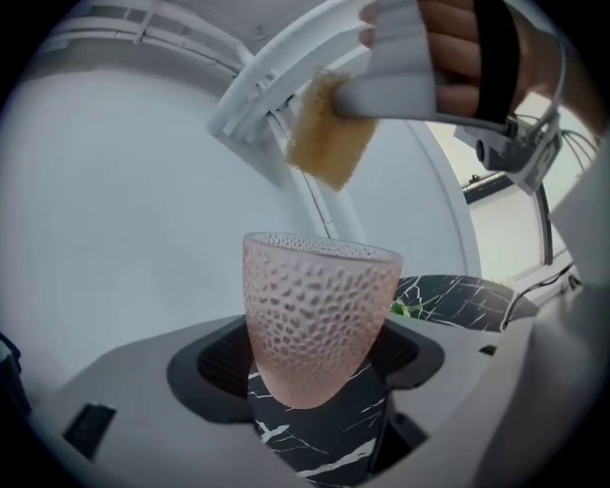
- Tell me the distance from the viewpoint to point (x=226, y=370).
- about 2.5in
- Distance from camera: which is greater, the sponge at pixel (x=330, y=143) or point (x=286, y=137)?
- point (x=286, y=137)
- How far apart are the sponge at pixel (x=330, y=143) and the pink dimpled cup at pixel (x=321, y=316) in real space, point to point?
- about 4.6in
- Distance from camera to the pink dimpled cup at pixel (x=321, y=316): does it exceed 3.8in? (yes/no)
- no
- What's the distance from my viewpoint to point (x=412, y=239)?
- about 29.1in
